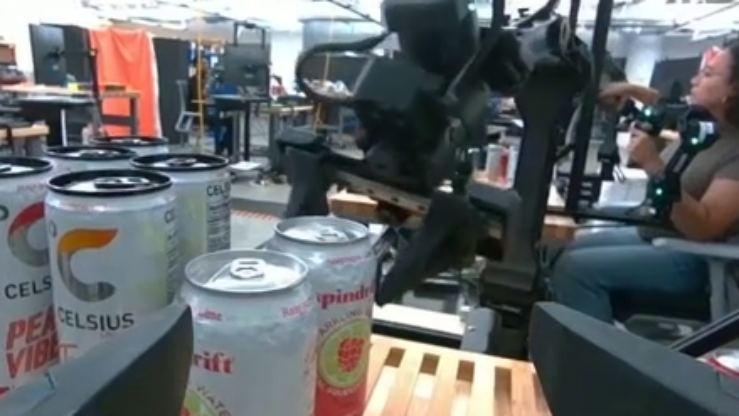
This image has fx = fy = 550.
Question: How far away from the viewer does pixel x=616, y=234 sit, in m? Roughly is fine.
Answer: 1.84 metres

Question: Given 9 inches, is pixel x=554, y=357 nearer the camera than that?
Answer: Yes

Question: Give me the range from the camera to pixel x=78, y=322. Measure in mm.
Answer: 226 millimetres

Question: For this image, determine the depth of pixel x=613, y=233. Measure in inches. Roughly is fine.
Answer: 72 inches

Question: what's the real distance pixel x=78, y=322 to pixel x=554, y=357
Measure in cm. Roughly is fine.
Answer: 21 centimetres

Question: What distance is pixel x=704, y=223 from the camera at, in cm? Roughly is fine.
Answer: 166 centimetres

